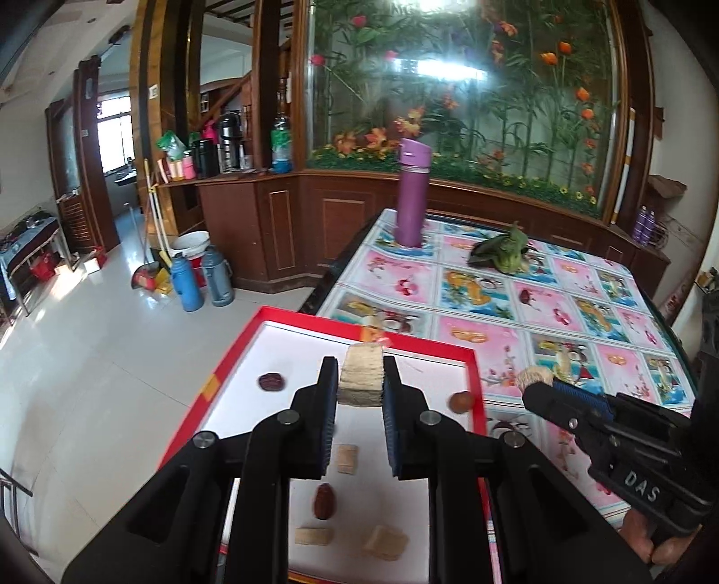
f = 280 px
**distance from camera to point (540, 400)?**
That's 11.9 cm.

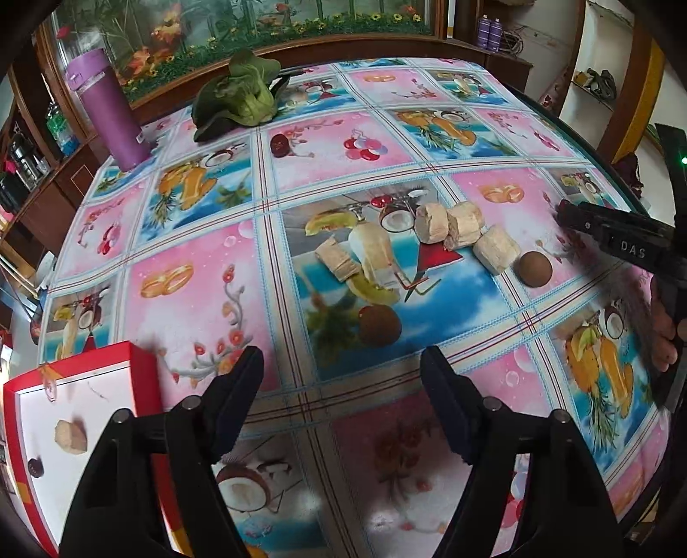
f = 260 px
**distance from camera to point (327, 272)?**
That's 16.3 cm.

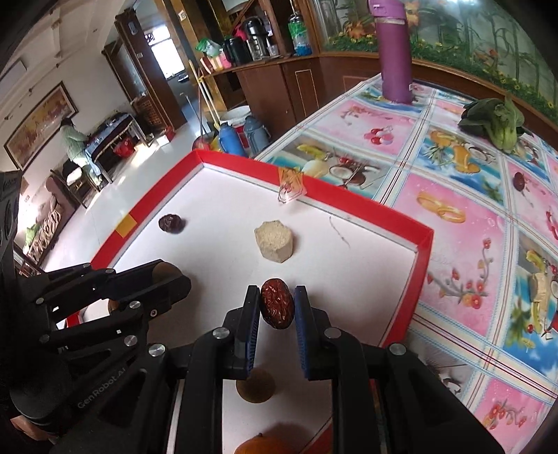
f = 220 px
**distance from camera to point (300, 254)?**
That's 15.8 cm.

